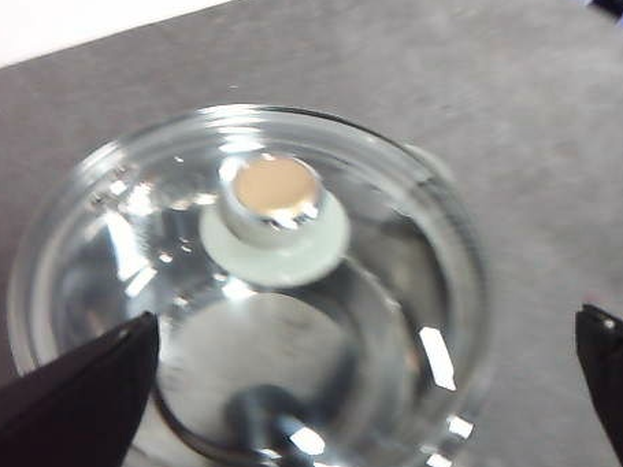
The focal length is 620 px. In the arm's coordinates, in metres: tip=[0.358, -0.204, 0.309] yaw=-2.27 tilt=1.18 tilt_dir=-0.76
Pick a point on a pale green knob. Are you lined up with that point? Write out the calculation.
Pale green knob: at (274, 199)
Going straight down, the gripper lands: below the picture
Gap right in the picture: about -0.031 m
Gap up in the picture: about 0.137 m
Picture right, in the arm's axes = (cos(yaw), sin(yaw)) = (cos(-2.27), sin(-2.27)) = (-0.644, -0.765)
Picture up, in the arm's axes = (-sin(yaw), cos(yaw)) = (0.765, -0.644)
Move = gap right * picture right + gap up * picture up = -0.031 * (-0.644, -0.765) + 0.137 * (0.765, -0.644) = (0.125, -0.065) m
Target = tip + move = (0.358, -0.204) + (0.125, -0.065) = (0.483, -0.269) m
Distance to move = sqrt(0.125^2 + (-0.065)^2) = 0.141 m
Lined up (within 0.02 m)? 0.141 >= 0.02, so no
